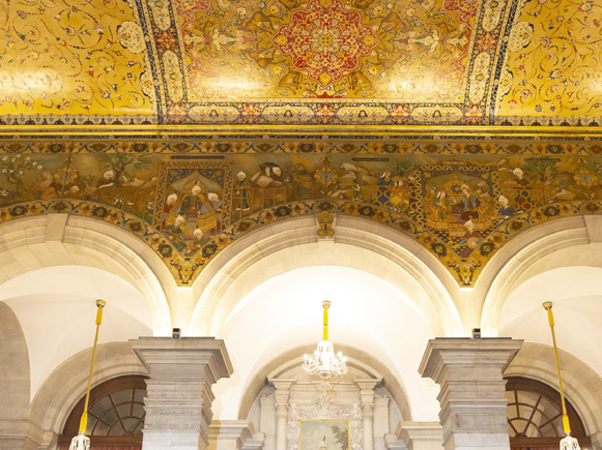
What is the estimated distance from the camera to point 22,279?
918 centimetres

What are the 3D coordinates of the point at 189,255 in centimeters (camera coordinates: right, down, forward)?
(-126, 34, 806)

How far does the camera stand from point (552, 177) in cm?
870

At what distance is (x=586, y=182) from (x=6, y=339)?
831cm

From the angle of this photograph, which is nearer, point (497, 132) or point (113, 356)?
point (497, 132)

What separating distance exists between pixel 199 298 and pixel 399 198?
8.49ft

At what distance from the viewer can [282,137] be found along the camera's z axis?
350 inches

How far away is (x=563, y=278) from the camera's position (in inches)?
386

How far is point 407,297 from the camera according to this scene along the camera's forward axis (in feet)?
27.7

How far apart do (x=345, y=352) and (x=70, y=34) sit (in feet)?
24.6

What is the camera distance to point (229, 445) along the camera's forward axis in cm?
1106

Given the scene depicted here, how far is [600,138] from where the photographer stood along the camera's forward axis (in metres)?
8.99

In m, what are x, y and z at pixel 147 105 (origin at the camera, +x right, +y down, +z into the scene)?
(-1.86, -1.43, 8.78)

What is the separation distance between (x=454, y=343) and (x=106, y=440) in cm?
681

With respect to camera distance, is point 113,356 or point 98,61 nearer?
point 98,61

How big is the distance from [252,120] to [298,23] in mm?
1336

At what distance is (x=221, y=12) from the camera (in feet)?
26.4

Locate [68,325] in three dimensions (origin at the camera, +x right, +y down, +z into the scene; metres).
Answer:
(-3.63, 1.57, 11.04)

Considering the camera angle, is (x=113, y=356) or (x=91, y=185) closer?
(x=91, y=185)

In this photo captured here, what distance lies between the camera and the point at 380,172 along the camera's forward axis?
8.70 meters

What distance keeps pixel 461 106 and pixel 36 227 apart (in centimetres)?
518
